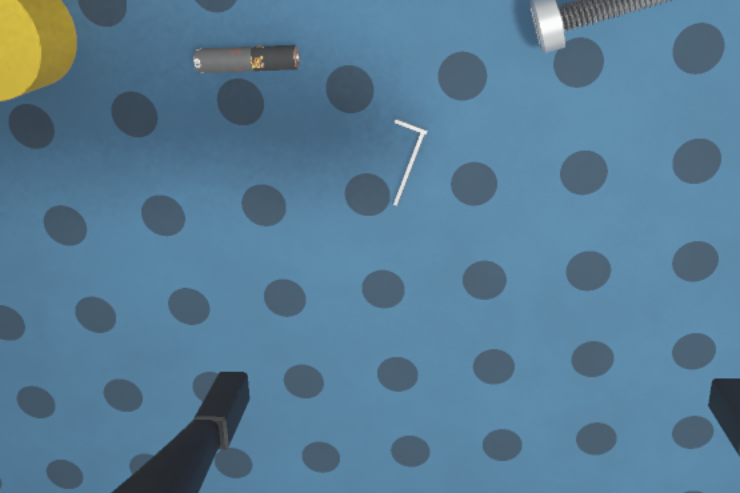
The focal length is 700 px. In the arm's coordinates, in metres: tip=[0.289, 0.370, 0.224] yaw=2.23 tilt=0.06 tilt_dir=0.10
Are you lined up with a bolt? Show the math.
Bolt: pixel (618, 1)
Going straight down, the gripper lands at: (471, 135)
Error right in the picture: about 0.057 m
Error up in the picture: about 0.060 m
Picture right, in the arm's axes = (cos(yaw), sin(yaw)) = (cos(2.23), sin(2.23)) = (-0.612, 0.790)
Picture up, in the arm's axes = (-sin(yaw), cos(yaw)) = (-0.790, -0.612)
Move = error right * picture right + error up * picture up = 0.057 * (-0.612, 0.790) + 0.060 * (-0.790, -0.612) = (-0.082, 0.008) m
Goal = tip + move = (0.289, 0.370) + (-0.082, 0.008) = (0.207, 0.378) m
Length of the move = sqrt((-0.082)^2 + 0.008^2) = 0.082 m
Lined up (within 0.02 m)? 0.082 >= 0.02, so no
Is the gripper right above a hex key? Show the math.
Hex key: pixel (412, 156)
Going straight down, the gripper lands at: (471, 135)
Error right in the picture: about -0.027 m
Error up in the picture: about -0.010 m
Picture right, in the arm's axes = (cos(yaw), sin(yaw)) = (cos(2.23), sin(2.23)) = (-0.612, 0.790)
Picture up, in the arm's axes = (-sin(yaw), cos(yaw)) = (-0.790, -0.612)
Move = error right * picture right + error up * picture up = -0.027 * (-0.612, 0.790) + (-0.010) * (-0.790, -0.612) = (0.024, -0.015) m
Goal = tip + move = (0.289, 0.370) + (0.024, -0.015) = (0.313, 0.355) m
Length of the move = sqrt(0.024^2 + (-0.015)^2) = 0.028 m
Lined up (within 0.02 m)? 0.028 >= 0.02, so no
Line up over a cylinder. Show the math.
Cylinder: pixel (32, 36)
Going straight down, the gripper lands at: (471, 135)
Error right in the picture: about -0.178 m
Error up in the picture: about 0.047 m
Picture right, in the arm's axes = (cos(yaw), sin(yaw)) = (cos(2.23), sin(2.23)) = (-0.612, 0.790)
Picture up, in the arm's axes = (-sin(yaw), cos(yaw)) = (-0.790, -0.612)
Move = error right * picture right + error up * picture up = -0.178 * (-0.612, 0.790) + 0.047 * (-0.790, -0.612) = (0.072, -0.169) m
Goal = tip + move = (0.289, 0.370) + (0.072, -0.169) = (0.361, 0.201) m
Length of the move = sqrt(0.072^2 + (-0.169)^2) = 0.184 m
Lined up before moving (within 0.02 m)? 0.184 >= 0.02, so no
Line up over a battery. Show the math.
Battery: pixel (247, 59)
Going straight down, the gripper lands at: (471, 135)
Error right in the picture: about -0.097 m
Error up in the picture: about 0.035 m
Picture right, in the arm's axes = (cos(yaw), sin(yaw)) = (cos(2.23), sin(2.23)) = (-0.612, 0.790)
Picture up, in the arm's axes = (-sin(yaw), cos(yaw)) = (-0.790, -0.612)
Move = error right * picture right + error up * picture up = -0.097 * (-0.612, 0.790) + 0.035 * (-0.790, -0.612) = (0.032, -0.098) m
Goal = tip + move = (0.289, 0.370) + (0.032, -0.098) = (0.321, 0.272) m
Length of the move = sqrt(0.032^2 + (-0.098)^2) = 0.103 m
Lined up before moving (within 0.02 m)? 0.103 >= 0.02, so no
